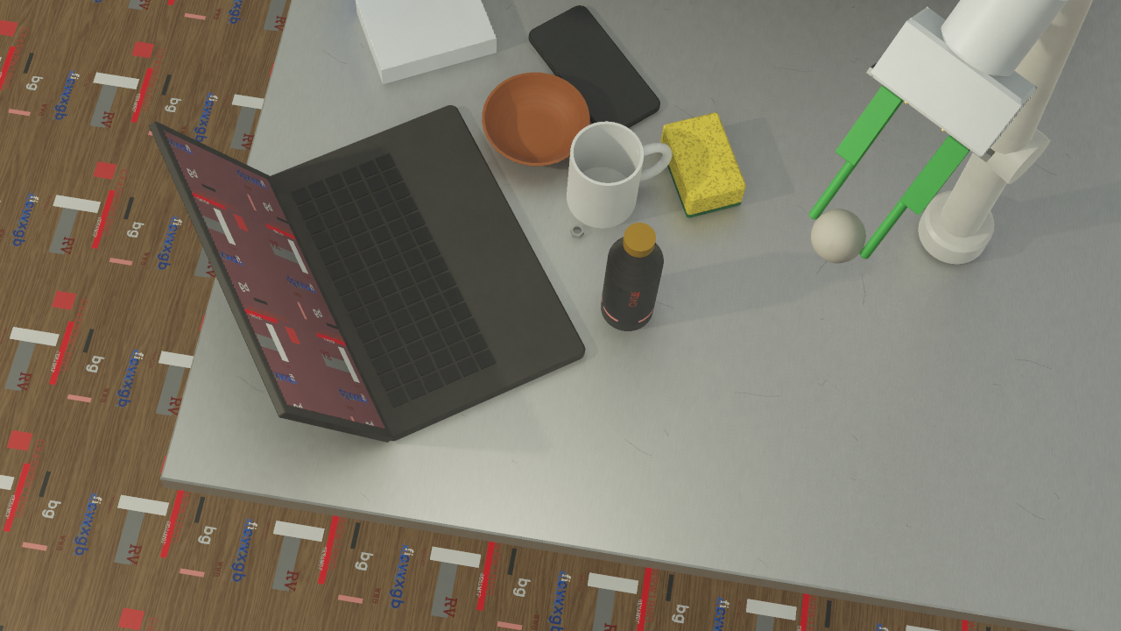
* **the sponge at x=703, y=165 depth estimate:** 1.67 meters.
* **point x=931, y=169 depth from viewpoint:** 1.21 meters.
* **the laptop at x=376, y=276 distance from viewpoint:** 1.63 meters.
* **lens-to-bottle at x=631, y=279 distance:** 1.53 meters.
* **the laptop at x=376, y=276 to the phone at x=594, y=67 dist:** 0.34 meters.
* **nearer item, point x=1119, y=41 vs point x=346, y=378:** Point x=346, y=378.
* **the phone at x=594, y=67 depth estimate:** 1.75 meters.
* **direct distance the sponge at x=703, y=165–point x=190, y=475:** 0.60 meters.
